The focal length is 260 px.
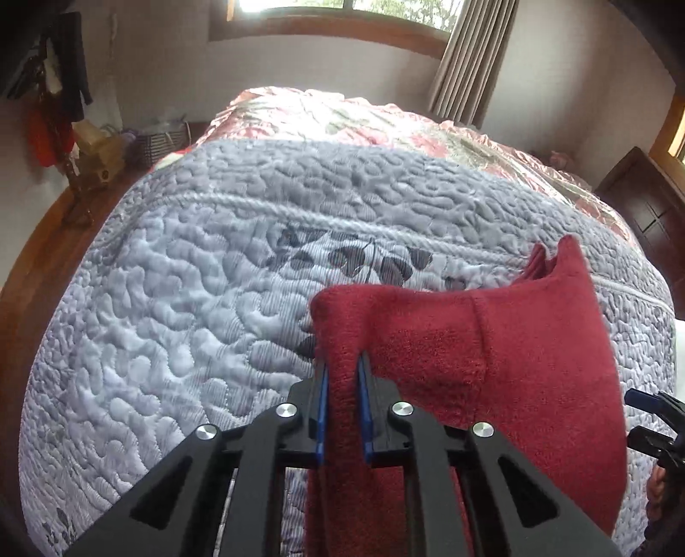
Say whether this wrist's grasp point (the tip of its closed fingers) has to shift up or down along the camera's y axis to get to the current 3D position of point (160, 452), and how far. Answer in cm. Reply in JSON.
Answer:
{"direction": "down", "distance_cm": 5.6}

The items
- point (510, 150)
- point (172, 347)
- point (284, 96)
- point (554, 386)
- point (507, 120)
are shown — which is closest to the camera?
point (554, 386)

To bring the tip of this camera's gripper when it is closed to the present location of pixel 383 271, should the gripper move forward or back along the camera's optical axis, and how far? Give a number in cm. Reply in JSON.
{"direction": "forward", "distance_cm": 6.1}

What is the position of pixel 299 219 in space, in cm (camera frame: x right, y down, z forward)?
(-3.4, -5.8, 20.3)

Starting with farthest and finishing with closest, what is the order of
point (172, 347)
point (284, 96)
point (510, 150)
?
1. point (510, 150)
2. point (284, 96)
3. point (172, 347)

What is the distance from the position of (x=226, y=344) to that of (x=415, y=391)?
0.360 ft

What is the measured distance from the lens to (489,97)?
1.011 meters

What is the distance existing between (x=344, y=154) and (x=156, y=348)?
24.5 centimetres

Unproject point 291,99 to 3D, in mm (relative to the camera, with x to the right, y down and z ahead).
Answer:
(-191, -727, 792)

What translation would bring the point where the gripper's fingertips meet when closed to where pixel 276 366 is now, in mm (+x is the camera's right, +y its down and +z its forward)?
(-36, 7, 9)

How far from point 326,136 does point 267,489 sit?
0.815 meters

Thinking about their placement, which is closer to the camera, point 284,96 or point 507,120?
point 284,96

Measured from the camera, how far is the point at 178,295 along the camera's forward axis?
0.162 metres

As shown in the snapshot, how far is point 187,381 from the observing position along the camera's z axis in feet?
0.430

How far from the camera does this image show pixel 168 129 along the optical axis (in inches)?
47.16

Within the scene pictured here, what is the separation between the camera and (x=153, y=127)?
1162 mm

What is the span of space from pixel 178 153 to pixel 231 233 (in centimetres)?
41.3

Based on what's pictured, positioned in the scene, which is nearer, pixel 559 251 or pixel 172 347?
pixel 172 347

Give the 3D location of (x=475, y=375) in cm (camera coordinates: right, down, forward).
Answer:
(6.9, 4.4, 11.9)

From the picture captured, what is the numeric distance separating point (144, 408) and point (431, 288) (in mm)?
221

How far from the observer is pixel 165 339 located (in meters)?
0.147

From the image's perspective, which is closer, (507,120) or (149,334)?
(149,334)

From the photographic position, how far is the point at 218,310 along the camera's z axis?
162mm

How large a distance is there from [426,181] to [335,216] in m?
0.117

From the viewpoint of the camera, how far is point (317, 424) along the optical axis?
0.243 ft

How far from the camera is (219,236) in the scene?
0.603ft

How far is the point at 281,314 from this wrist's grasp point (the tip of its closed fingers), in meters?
0.050
